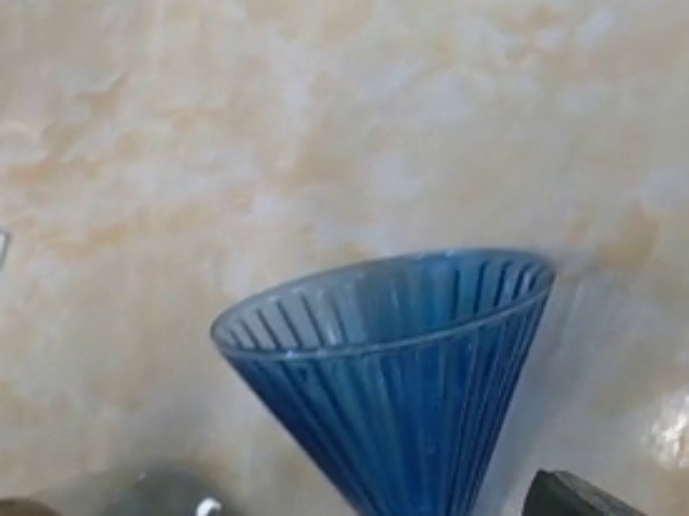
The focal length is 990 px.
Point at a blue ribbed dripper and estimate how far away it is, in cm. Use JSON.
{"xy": [404, 389], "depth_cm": 24.2}
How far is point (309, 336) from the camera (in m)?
0.294
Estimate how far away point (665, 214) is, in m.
0.274
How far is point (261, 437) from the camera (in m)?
0.343
